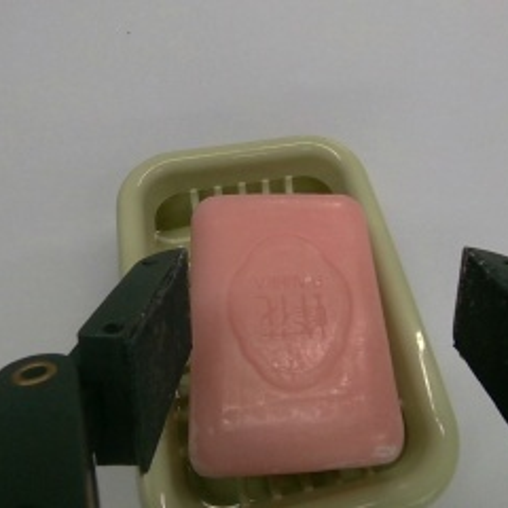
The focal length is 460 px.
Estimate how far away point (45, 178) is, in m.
0.190
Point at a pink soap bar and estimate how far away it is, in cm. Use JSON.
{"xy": [295, 403], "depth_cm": 11.1}
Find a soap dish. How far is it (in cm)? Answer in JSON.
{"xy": [303, 164], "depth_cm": 16.7}
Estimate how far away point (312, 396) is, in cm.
11.2
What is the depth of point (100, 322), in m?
0.071
